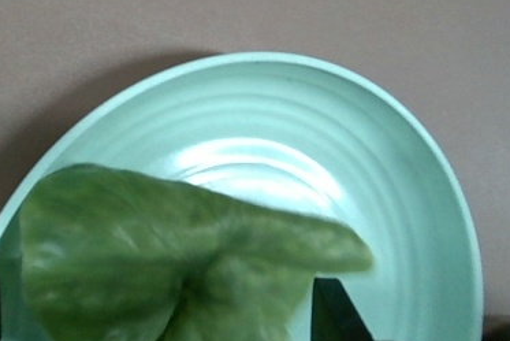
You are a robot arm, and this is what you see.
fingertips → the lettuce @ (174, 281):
1.0 cm
